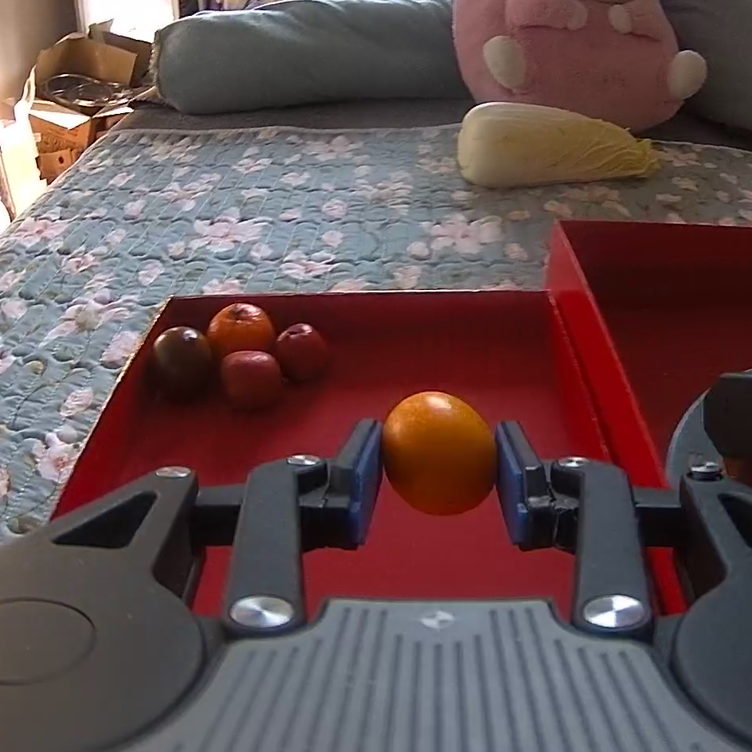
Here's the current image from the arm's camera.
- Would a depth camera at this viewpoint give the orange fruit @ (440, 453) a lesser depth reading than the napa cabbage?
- yes
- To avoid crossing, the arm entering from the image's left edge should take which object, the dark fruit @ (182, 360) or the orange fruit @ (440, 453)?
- the dark fruit
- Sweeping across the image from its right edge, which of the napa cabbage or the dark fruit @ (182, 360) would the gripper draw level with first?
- the napa cabbage
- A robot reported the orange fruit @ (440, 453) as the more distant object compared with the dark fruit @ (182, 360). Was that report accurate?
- no
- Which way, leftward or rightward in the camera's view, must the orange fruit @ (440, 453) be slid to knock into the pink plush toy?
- rightward
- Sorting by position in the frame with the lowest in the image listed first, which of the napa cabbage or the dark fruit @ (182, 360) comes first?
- the dark fruit
